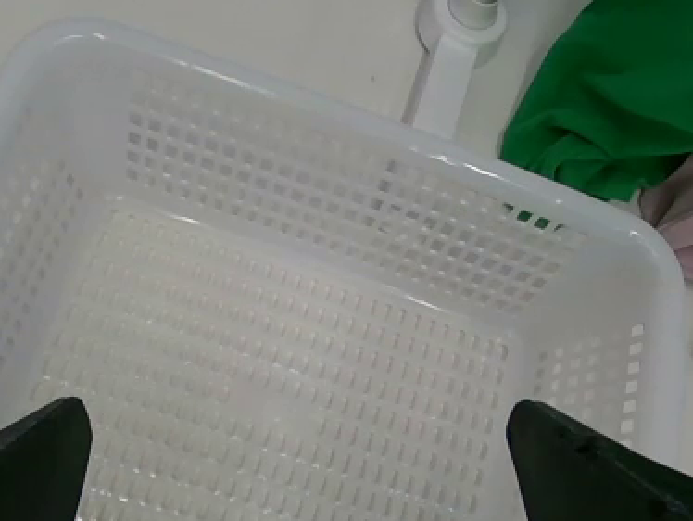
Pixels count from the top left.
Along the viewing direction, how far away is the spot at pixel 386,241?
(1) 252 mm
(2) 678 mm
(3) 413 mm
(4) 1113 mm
3
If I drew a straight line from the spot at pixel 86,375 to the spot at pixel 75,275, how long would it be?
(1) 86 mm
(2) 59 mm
2
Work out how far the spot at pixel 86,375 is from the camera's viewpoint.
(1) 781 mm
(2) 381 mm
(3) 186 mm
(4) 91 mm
2
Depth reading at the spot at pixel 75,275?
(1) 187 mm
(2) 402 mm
2
